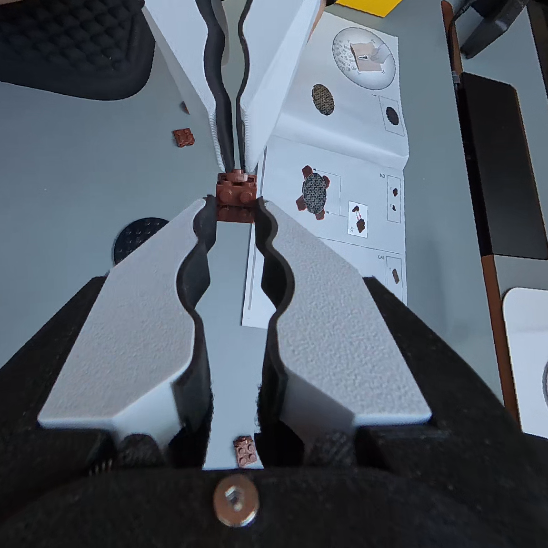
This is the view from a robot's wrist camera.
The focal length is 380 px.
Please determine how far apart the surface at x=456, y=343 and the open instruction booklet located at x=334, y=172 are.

Around 22.2 cm.

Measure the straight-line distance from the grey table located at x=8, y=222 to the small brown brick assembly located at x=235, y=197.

Around 24.2 cm.

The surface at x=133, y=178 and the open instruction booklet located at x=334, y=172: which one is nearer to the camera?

The surface at x=133, y=178.

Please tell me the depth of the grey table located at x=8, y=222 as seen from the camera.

Around 28.3 cm.

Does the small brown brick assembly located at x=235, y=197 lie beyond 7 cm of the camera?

Yes.

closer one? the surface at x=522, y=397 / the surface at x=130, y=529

The surface at x=130, y=529.

